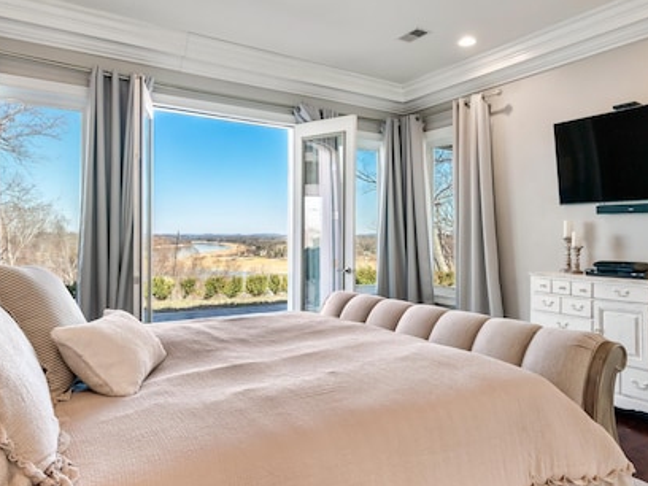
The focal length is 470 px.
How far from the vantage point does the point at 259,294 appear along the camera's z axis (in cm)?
716

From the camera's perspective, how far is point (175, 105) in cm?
401

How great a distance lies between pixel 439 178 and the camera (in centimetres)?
502

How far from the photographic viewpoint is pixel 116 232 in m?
3.48

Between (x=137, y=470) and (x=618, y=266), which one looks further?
(x=618, y=266)

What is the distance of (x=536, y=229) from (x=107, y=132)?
3574mm

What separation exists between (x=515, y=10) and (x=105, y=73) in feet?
10.1

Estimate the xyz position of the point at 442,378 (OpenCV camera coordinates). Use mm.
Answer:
(377, 429, 1480)

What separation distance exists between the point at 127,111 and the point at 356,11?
1876mm

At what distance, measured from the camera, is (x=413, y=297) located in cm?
493

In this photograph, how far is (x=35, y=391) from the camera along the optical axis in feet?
3.41

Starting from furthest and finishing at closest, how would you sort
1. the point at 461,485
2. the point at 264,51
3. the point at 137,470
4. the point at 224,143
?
1. the point at 224,143
2. the point at 264,51
3. the point at 461,485
4. the point at 137,470

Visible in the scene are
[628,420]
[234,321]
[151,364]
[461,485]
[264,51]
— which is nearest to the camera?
[461,485]

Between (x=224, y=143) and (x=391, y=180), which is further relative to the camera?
(x=224, y=143)

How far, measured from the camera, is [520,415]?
4.68 ft

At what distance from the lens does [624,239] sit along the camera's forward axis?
3417mm

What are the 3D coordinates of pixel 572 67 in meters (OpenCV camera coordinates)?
(2.03, -1.43, 3.70)

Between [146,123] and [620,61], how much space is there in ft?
12.0

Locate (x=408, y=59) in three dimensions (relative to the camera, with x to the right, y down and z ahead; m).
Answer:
(0.79, -1.71, 4.25)

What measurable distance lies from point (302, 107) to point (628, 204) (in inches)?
114

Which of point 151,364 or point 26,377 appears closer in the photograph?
point 26,377

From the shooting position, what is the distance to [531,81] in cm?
400

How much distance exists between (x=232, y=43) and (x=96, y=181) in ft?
5.20
